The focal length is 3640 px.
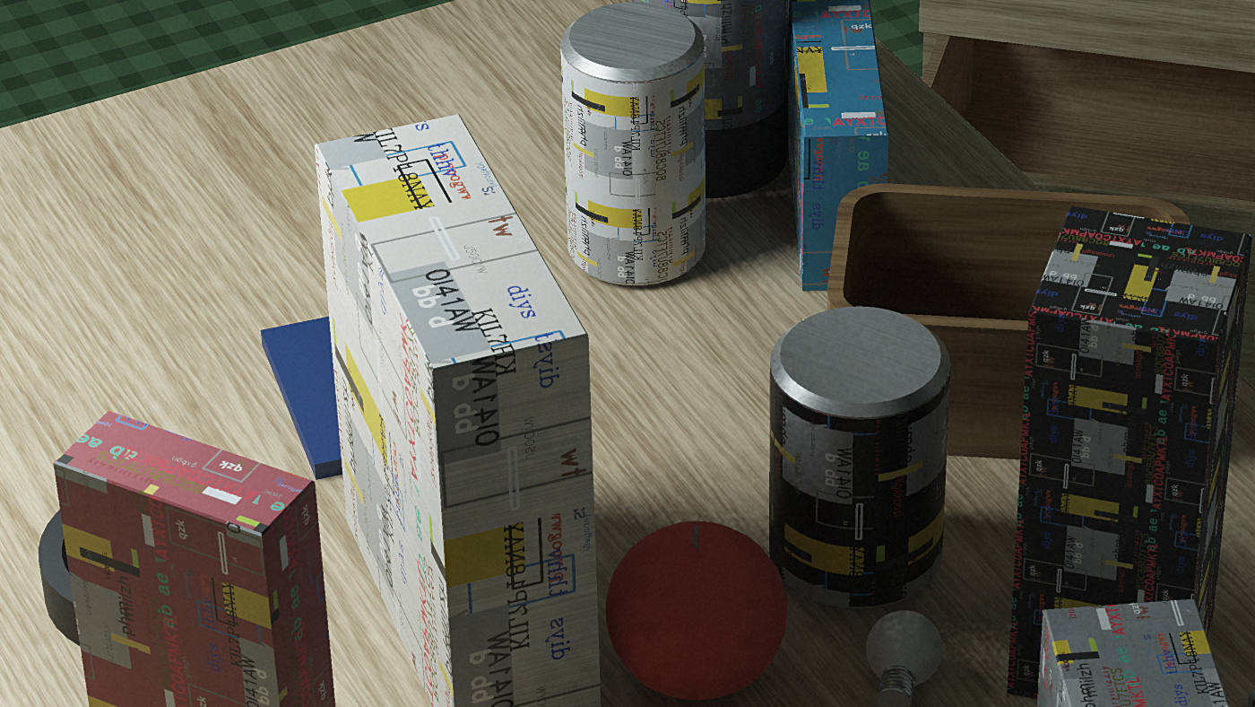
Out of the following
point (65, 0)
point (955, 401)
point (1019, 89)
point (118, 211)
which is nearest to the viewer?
point (955, 401)

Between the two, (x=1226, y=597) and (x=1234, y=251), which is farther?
(x=1226, y=597)

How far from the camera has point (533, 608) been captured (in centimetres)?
143.1

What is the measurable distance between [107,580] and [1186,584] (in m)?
0.419

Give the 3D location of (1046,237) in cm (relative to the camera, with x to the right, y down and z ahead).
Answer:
(19.1, -5.3, 165.9)

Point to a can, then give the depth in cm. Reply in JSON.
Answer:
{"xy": [858, 457], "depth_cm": 147.9}

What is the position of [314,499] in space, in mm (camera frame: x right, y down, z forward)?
(-116, 54, 1342)

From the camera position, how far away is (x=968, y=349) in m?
1.579

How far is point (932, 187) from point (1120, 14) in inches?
29.96

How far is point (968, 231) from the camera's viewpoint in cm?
166.3

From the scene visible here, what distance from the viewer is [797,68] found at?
1.709 metres

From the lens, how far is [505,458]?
4.532 ft

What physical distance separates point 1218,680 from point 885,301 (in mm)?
389

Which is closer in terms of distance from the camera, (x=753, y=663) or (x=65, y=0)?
(x=753, y=663)

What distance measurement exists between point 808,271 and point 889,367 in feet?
0.746

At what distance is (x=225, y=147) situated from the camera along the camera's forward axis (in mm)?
1823

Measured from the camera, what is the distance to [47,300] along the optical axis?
172.3 cm

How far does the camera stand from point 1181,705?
4.378 feet
